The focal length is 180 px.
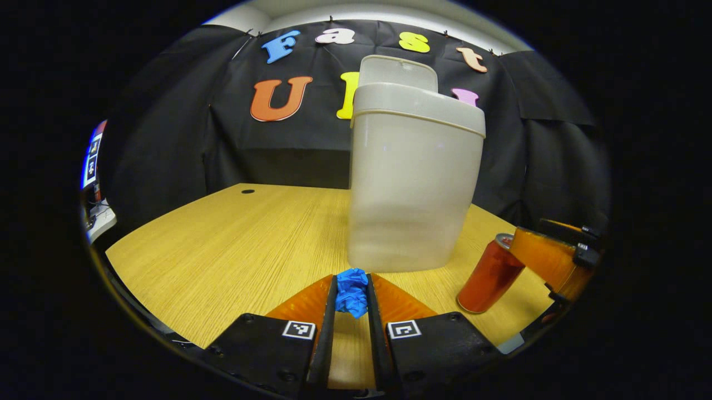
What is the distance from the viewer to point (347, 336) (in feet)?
0.437

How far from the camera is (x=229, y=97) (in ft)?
1.843

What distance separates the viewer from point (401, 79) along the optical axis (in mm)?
299

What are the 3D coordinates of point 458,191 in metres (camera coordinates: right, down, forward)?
(0.135, -0.019, 0.203)

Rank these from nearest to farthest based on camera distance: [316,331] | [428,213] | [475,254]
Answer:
1. [316,331]
2. [428,213]
3. [475,254]

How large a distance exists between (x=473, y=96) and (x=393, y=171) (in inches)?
35.18

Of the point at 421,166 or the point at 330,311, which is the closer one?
the point at 330,311

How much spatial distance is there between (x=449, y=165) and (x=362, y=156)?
0.107m

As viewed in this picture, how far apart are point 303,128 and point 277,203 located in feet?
1.323

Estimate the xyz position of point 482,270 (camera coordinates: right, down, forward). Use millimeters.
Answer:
(145, 85, 149)

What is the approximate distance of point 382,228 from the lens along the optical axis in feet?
0.725

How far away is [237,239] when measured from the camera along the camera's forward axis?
0.923 ft

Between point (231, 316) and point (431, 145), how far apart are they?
321 mm

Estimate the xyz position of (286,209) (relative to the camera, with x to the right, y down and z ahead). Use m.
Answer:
(-0.186, 0.016, 0.464)

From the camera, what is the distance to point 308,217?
0.430 m

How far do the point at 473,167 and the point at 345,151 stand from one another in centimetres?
56.9

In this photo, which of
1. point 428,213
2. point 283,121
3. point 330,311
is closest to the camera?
point 330,311

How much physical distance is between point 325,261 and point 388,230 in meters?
0.119

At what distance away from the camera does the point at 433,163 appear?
188mm

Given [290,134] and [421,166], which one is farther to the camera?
[290,134]

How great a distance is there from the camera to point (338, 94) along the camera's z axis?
2.105 feet

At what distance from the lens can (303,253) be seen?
279 mm

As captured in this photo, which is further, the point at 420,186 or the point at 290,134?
the point at 290,134
